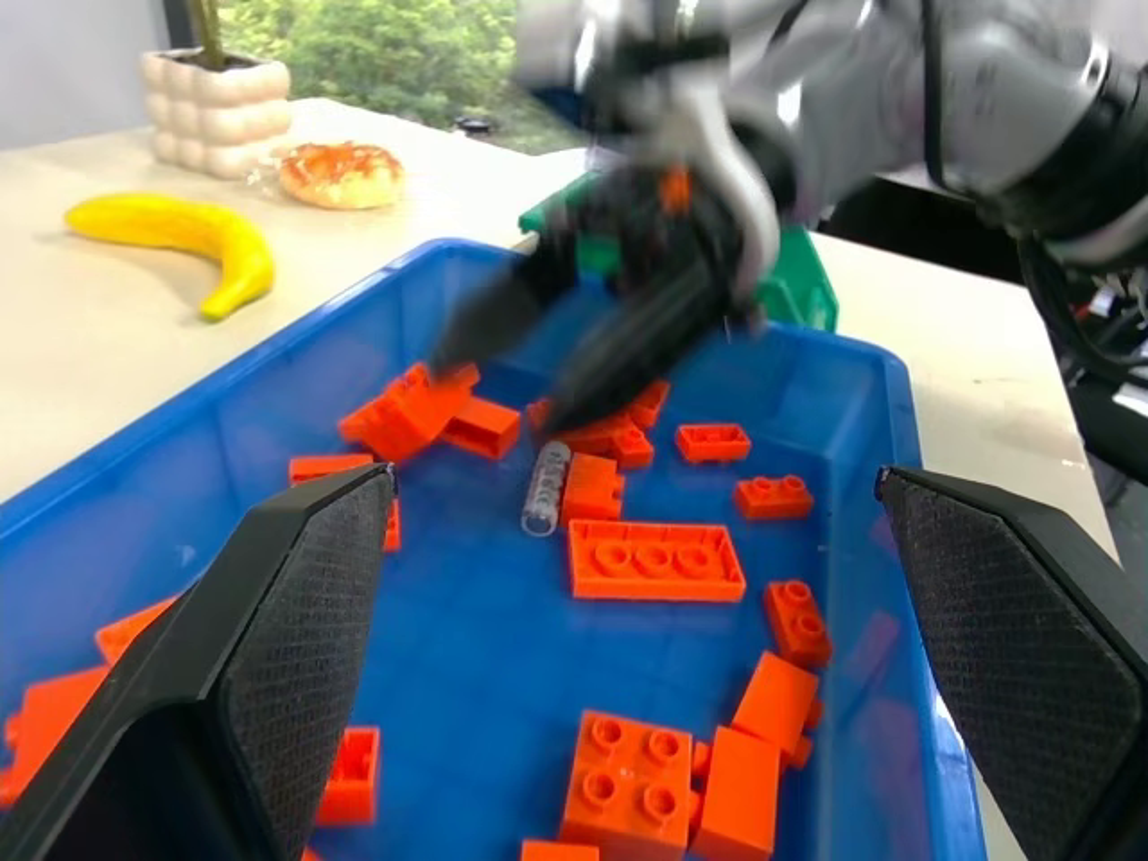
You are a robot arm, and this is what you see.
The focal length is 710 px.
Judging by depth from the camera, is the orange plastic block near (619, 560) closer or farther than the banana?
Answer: closer
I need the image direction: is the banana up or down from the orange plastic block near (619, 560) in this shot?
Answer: up
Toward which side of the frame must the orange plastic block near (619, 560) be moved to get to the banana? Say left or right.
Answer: left
